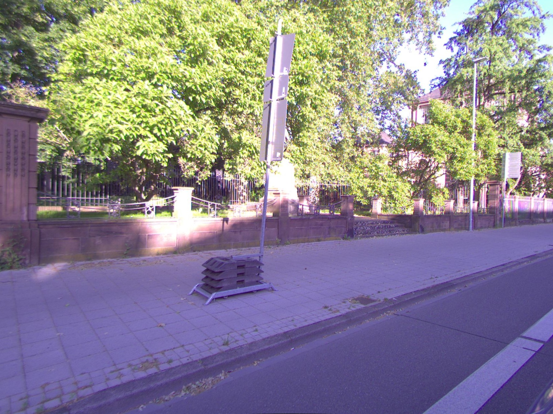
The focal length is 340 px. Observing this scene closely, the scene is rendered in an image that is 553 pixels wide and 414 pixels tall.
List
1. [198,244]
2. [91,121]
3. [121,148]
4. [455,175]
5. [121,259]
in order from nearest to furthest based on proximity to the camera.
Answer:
[91,121]
[121,148]
[121,259]
[198,244]
[455,175]

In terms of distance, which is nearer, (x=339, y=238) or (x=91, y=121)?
(x=91, y=121)

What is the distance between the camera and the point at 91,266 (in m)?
6.33

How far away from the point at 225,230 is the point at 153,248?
1.82 meters

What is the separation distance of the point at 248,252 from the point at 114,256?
2875mm

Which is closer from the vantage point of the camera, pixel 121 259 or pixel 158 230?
pixel 121 259

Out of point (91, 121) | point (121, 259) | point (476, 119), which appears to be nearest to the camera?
point (91, 121)

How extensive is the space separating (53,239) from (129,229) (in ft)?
4.33

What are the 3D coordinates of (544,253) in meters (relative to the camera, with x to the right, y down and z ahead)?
(8.22, 1.36, 10.15)

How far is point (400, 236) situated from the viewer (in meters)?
12.8

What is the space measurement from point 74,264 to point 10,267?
0.92 meters

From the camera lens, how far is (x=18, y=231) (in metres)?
6.11

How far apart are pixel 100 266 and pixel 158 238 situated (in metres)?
1.53

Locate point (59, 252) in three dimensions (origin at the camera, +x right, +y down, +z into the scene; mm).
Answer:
(-4044, 823, 6629)

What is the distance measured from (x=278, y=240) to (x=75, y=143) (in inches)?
214

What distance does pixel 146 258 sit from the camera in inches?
284

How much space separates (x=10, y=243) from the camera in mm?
6031

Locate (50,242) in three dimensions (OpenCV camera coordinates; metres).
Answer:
(-4.13, 0.63, 6.51)

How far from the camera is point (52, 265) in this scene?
637 cm

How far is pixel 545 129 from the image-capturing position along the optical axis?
23.9m

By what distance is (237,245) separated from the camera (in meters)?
8.99

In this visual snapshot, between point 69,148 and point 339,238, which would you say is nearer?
point 69,148

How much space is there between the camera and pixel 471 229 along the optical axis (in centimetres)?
1713
